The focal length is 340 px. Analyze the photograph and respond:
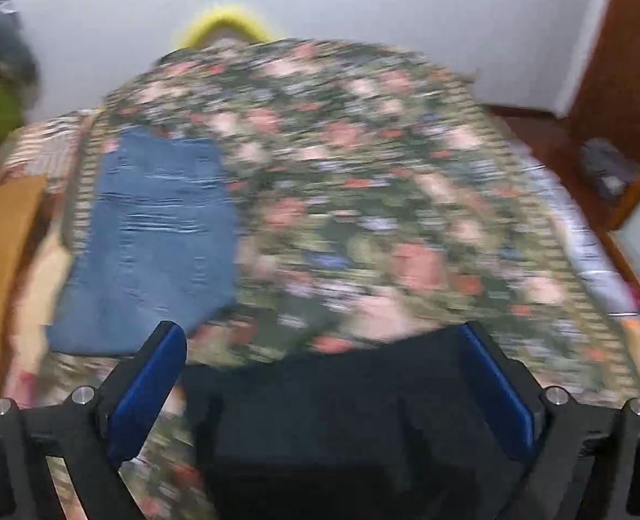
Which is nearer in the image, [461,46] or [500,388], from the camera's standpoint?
[500,388]

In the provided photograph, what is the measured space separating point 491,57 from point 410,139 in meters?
1.498

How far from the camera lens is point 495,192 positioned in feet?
1.471

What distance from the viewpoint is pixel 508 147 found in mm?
469

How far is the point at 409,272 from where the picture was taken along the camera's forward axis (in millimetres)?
312

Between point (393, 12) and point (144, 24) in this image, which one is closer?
point (144, 24)

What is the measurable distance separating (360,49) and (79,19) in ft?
3.894

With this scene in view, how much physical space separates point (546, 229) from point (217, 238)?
469 millimetres

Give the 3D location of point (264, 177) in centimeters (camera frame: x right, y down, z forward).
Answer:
(-7.6, -11.2, 44.4)

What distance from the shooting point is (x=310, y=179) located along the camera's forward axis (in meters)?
0.379

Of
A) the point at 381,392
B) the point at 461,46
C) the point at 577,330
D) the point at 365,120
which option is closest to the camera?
the point at 381,392

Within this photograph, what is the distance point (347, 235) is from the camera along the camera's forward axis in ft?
1.021

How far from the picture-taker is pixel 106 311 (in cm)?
32.8

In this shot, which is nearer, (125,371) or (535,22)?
(125,371)

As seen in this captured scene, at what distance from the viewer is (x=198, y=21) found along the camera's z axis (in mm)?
1004

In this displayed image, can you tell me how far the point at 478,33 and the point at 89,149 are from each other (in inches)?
68.22

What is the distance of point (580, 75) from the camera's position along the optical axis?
56.80 inches

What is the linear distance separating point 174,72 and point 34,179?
14.20 inches

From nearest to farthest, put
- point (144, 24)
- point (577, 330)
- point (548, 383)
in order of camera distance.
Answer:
point (548, 383) → point (577, 330) → point (144, 24)

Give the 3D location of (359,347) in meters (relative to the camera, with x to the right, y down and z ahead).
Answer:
(0.030, 0.067, 0.250)

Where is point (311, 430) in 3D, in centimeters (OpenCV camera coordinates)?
(-0.5, 11.0, 19.7)

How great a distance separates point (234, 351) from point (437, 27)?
5.358 ft

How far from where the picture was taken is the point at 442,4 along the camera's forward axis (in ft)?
3.683
